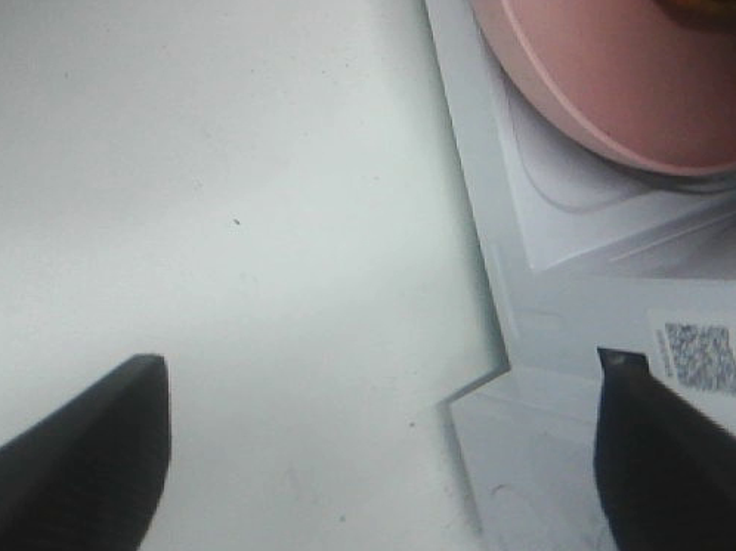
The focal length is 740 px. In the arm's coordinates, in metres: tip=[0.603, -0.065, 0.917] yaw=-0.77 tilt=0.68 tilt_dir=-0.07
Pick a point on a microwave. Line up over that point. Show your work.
Microwave: pixel (664, 446)
Spot straight below the gripper: (145, 331)
Error right in the picture ≈ 0.020 m
Error up in the picture ≈ 0.000 m
Picture right, in the arm's axes = (cos(yaw), sin(yaw)) = (cos(-0.77), sin(-0.77)) = (0.718, -0.696)
Picture up, in the arm's axes = (-sin(yaw), cos(yaw)) = (0.696, 0.718)
Move = error right × picture right + error up × picture up = 0.020 × (0.718, -0.696) + 0.000 × (0.696, 0.718) = (0.014, -0.014) m
Target = tip + move = (0.603, -0.065) + (0.014, -0.014) = (0.617, -0.079) m
Length of the move = √(0.014² + (-0.014)²) = 0.01980 m
Already lined up (within 0.02 m)? 0.01980 < 0.02, so yes
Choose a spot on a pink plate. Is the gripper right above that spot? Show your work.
Pink plate: pixel (667, 92)
Spot straight below the gripper: (145, 331)
Error right in the picture ≈ 0.176 m
Error up in the picture ≈ 0.090 m
Picture right, in the arm's axes = (cos(yaw), sin(yaw)) = (cos(-0.77), sin(-0.77)) = (0.718, -0.696)
Picture up, in the arm's axes = (-sin(yaw), cos(yaw)) = (0.696, 0.718)
Move = error right × picture right + error up × picture up = 0.176 × (0.718, -0.696) + 0.090 × (0.696, 0.718) = (0.189, -0.058) m
Target = tip + move = (0.603, -0.065) + (0.189, -0.058) = (0.792, -0.123) m
Length of the move = √(0.189² + (-0.058)²) = 0.198 m
Lined up (within 0.02 m)? 0.198 ≥ 0.02, so no
